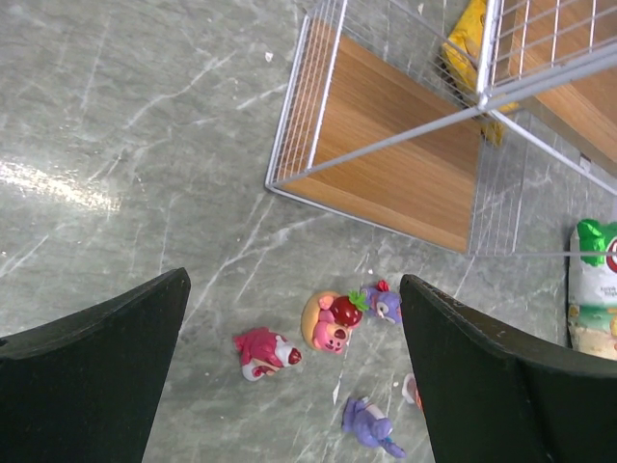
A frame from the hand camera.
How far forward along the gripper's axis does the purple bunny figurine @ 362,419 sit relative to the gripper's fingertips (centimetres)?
1.6 centimetres
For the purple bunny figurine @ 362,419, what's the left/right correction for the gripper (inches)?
2.4 inches to the right
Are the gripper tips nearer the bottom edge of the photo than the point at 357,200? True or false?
True
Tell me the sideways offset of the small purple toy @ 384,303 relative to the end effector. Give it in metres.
0.085 metres to the right
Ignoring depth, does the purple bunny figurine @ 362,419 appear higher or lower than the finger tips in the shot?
Lower
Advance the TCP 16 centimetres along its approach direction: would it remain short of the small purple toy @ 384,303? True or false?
False
